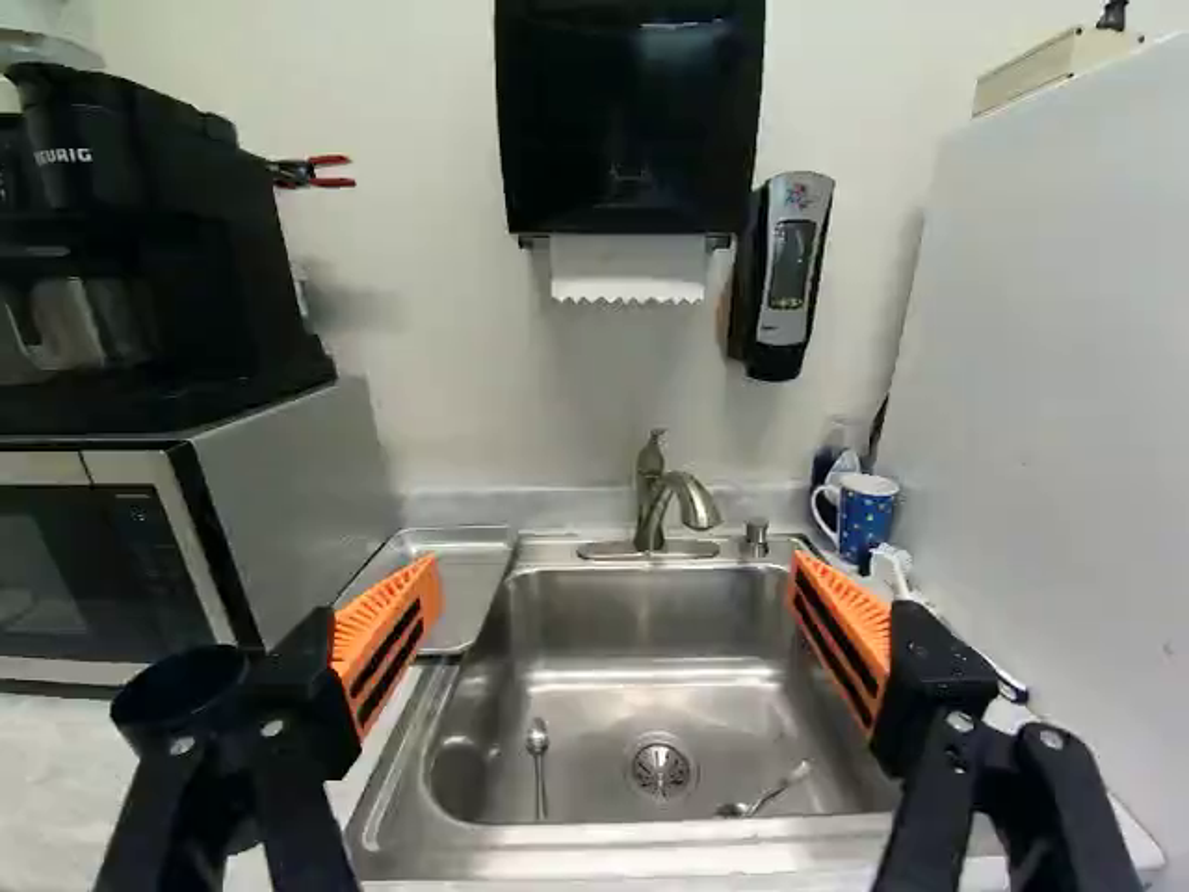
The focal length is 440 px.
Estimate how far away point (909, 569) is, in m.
0.711
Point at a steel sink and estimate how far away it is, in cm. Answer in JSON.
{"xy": [640, 642], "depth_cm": 81.0}
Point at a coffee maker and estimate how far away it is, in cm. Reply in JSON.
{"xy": [142, 242], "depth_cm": 47.0}
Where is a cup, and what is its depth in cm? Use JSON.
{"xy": [182, 690], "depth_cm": 37.6}
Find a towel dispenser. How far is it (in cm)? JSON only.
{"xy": [630, 119], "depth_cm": 48.6}
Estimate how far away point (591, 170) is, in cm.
50.4
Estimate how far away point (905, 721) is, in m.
0.112
